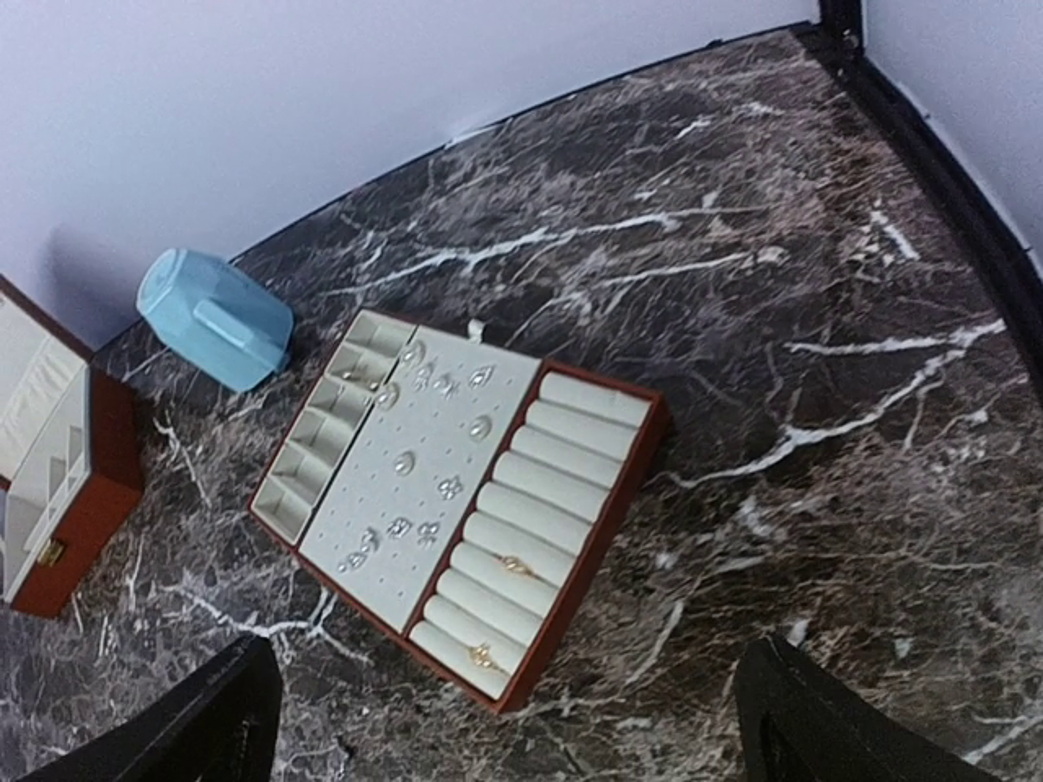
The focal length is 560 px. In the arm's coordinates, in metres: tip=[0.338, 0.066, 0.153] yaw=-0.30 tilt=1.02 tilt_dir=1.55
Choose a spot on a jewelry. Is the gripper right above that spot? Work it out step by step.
Jewelry: pixel (479, 655)
Going straight down, the gripper lands at: (653, 671)
Error right in the picture ≈ -0.070 m
Error up in the picture ≈ 0.010 m
Picture right, in the arm's axes = (cos(yaw), sin(yaw)) = (cos(-0.30), sin(-0.30)) = (0.955, -0.296)
Picture up, in the arm's axes = (-sin(yaw), cos(yaw)) = (0.296, 0.955)
Move = error right × picture right + error up × picture up = -0.070 × (0.955, -0.296) + 0.010 × (0.296, 0.955) = (-0.064, 0.030) m
Goal = tip + move = (0.338, 0.066) + (-0.064, 0.030) = (0.274, 0.096) m
Distance to move = √((-0.064)² + 0.030²) = 0.071 m
Lined up (within 0.02 m)? 0.071 ≥ 0.02, so no
